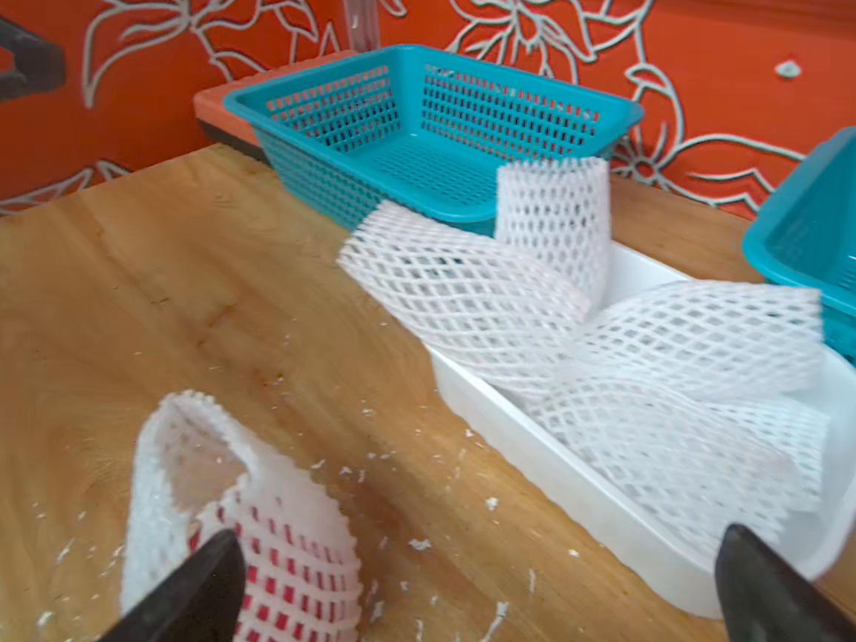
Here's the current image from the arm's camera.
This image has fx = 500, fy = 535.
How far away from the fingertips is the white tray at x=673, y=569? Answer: It's 6.4 in.
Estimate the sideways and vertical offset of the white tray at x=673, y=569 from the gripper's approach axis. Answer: Shift 3.2 in right and 4.6 in down.
